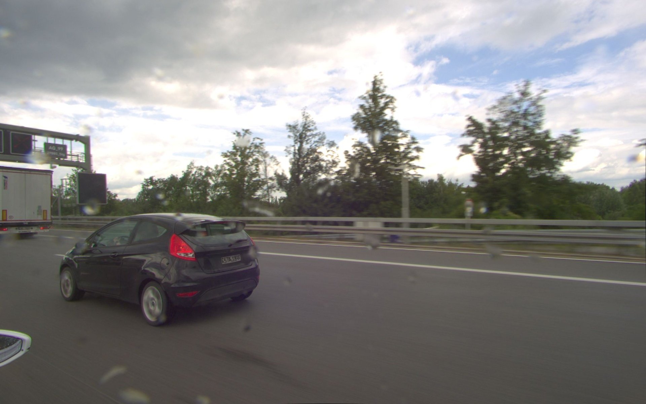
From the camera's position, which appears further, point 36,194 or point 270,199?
point 270,199

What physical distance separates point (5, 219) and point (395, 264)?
2086 cm

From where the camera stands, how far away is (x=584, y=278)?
7.43 meters

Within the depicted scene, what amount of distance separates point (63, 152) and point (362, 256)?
33857mm

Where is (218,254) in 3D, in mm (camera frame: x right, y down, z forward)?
(-1205, 504, 3792)

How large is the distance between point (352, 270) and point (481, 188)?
21.3 m

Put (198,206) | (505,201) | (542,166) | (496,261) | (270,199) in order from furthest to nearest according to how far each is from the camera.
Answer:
(270,199) → (198,206) → (542,166) → (505,201) → (496,261)

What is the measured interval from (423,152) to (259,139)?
792 inches

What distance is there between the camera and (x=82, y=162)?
32637 mm

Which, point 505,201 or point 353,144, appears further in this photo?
point 353,144

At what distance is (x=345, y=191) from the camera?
2947 cm

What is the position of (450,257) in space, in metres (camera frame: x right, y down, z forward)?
(4.18, 1.55, 10.87)

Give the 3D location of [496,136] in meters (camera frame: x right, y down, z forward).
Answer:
(13.95, -5.58, 26.60)

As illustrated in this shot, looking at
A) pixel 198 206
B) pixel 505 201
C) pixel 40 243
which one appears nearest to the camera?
pixel 40 243

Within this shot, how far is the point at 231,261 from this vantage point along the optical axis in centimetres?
373

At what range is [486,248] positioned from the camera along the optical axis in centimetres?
1260

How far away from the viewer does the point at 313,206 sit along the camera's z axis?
97.6ft

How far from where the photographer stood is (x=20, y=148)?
28791 millimetres

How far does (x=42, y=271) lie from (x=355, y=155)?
27230 mm

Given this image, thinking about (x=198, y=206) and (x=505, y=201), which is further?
(x=198, y=206)

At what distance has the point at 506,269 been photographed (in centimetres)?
843

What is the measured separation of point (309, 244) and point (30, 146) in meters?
29.6

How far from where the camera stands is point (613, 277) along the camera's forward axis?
7.43 m
